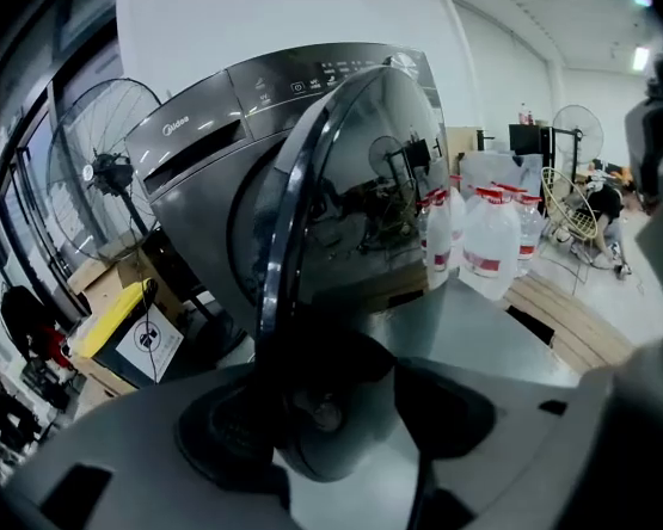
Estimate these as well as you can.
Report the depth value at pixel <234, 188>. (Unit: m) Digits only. 0.253
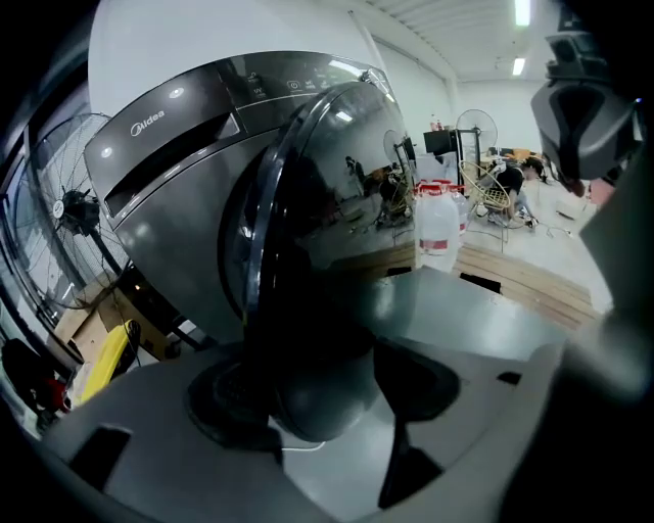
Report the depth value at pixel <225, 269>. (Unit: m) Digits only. 0.193
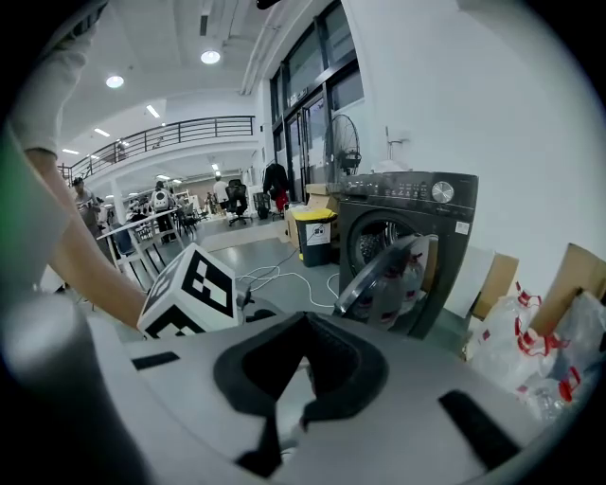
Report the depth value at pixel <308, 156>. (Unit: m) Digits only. 2.651
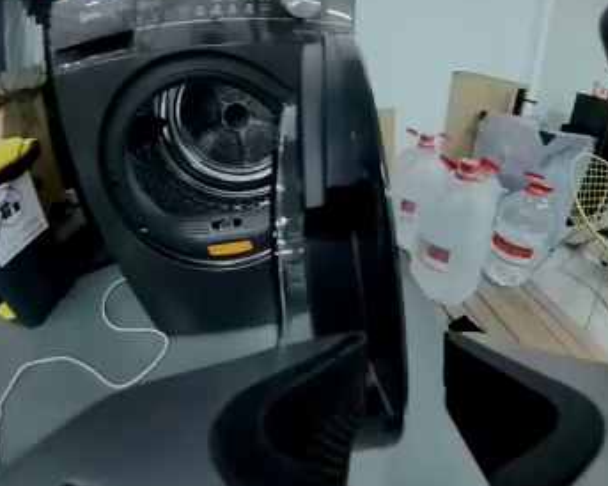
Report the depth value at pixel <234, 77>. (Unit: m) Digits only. 0.450
